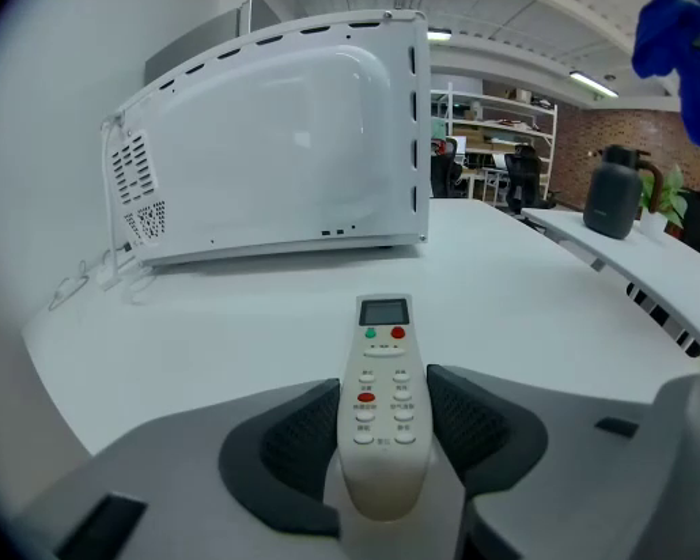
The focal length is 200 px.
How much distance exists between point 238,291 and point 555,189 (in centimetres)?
557.8

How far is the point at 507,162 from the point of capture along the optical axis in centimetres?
170.9

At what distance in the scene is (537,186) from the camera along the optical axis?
1.565 meters

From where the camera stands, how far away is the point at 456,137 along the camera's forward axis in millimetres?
1849

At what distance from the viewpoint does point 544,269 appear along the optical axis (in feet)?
0.563

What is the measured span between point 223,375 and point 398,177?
0.221 metres

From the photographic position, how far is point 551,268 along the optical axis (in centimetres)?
17.1

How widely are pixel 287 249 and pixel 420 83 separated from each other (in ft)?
0.736

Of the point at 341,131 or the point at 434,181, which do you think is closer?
the point at 341,131

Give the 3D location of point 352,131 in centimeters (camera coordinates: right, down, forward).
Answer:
(-0.1, -13.4, 15.9)

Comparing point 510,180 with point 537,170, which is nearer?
point 537,170

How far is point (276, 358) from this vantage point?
5.28 inches

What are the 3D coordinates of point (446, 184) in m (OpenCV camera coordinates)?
(0.850, -0.869, 1.591)

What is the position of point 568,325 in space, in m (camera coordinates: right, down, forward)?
(0.171, 0.039, 0.106)

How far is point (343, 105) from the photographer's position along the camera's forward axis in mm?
144

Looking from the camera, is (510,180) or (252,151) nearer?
(252,151)

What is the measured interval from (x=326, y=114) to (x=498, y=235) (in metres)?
0.285

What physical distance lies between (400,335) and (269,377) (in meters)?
0.085

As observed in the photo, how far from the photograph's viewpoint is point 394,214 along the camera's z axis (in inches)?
8.09

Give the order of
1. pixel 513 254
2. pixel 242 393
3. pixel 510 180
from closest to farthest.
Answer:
1. pixel 242 393
2. pixel 513 254
3. pixel 510 180

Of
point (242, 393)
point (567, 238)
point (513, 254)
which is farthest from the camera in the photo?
point (567, 238)

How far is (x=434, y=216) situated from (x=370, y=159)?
8.83 inches

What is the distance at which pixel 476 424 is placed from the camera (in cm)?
5.7
